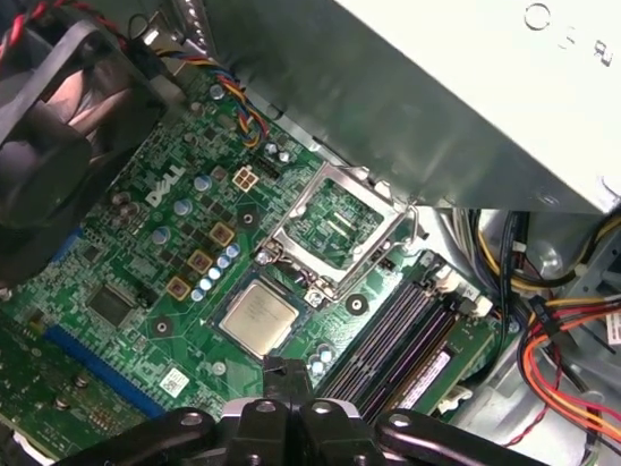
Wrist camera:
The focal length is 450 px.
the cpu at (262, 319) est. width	34 mm
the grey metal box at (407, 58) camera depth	103 mm
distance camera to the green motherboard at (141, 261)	243 mm
